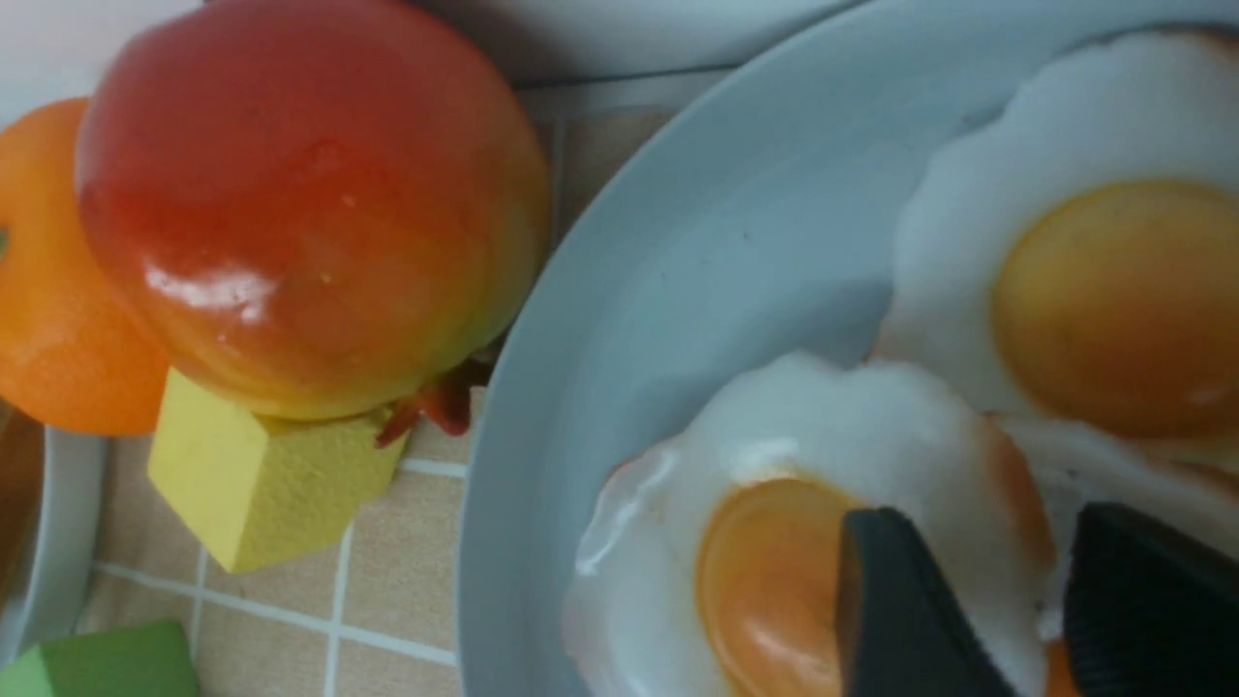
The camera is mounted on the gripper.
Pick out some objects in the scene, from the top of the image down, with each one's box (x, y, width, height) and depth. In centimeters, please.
1. light blue plate: [457, 0, 782, 697]; 15.5 cm
2. fried egg: [873, 32, 366, 429]; 12.7 cm
3. orange fruit: [0, 98, 168, 338]; 18.0 cm
4. fried egg: [562, 352, 494, 345]; 13.9 cm
5. yellow block: [148, 371, 259, 202]; 17.1 cm
6. light blue plate: [0, 428, 107, 241]; 23.8 cm

